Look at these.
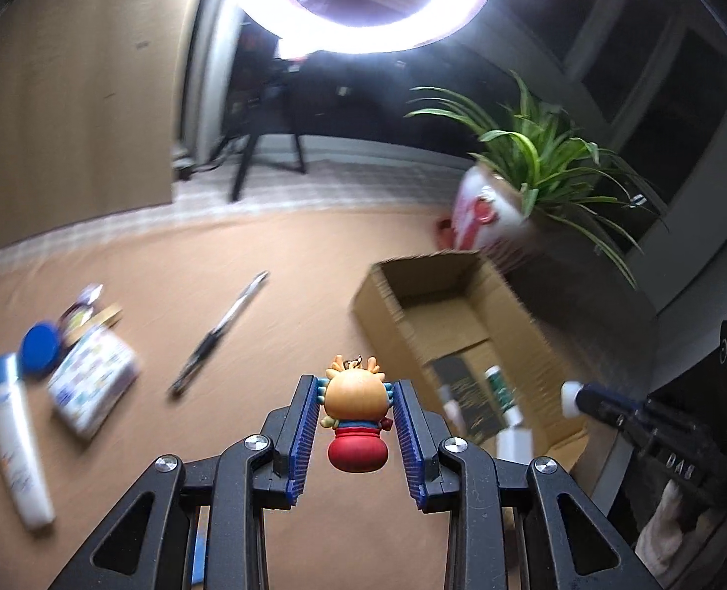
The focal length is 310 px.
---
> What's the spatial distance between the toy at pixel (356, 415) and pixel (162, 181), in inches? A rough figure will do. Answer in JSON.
{"result_in": 14}
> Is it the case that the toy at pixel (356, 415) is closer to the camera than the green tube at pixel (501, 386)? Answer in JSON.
{"result": true}
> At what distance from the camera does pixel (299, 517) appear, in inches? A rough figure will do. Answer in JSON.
{"result_in": 7}
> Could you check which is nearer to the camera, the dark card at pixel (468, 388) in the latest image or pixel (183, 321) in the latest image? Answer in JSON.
{"result": "pixel (183, 321) in the latest image"}
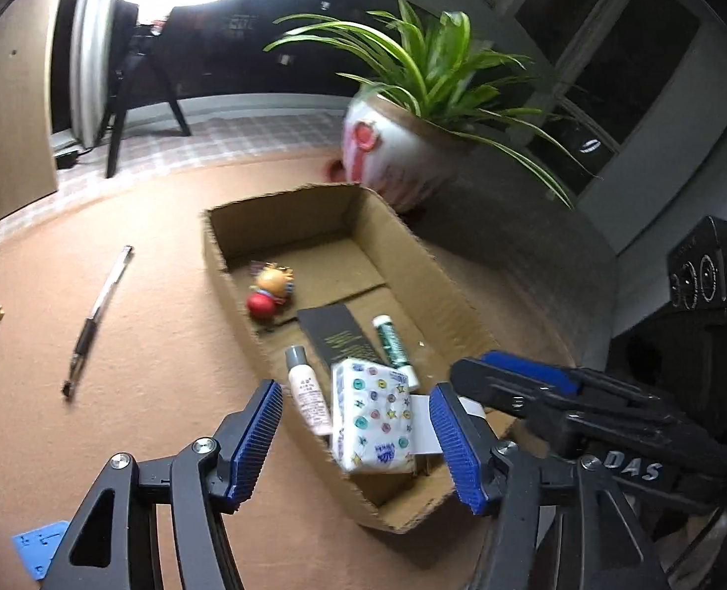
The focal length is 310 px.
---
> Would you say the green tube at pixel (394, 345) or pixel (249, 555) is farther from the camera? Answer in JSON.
{"result": "green tube at pixel (394, 345)"}
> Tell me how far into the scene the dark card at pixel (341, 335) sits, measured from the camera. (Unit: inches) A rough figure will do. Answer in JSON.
{"result_in": 10}
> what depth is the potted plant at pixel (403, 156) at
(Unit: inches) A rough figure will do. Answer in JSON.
{"result_in": 11}
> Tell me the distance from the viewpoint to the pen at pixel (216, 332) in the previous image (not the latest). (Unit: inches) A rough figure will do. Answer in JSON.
{"result_in": 9}
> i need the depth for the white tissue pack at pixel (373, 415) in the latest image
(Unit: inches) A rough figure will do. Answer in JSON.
{"result_in": 8}
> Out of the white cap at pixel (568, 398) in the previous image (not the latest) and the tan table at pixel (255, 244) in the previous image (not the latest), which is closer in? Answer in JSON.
{"result": "white cap"}
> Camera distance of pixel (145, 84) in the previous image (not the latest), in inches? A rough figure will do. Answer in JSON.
{"result_in": 8}
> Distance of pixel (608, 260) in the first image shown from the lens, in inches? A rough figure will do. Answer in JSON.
{"result_in": 37}
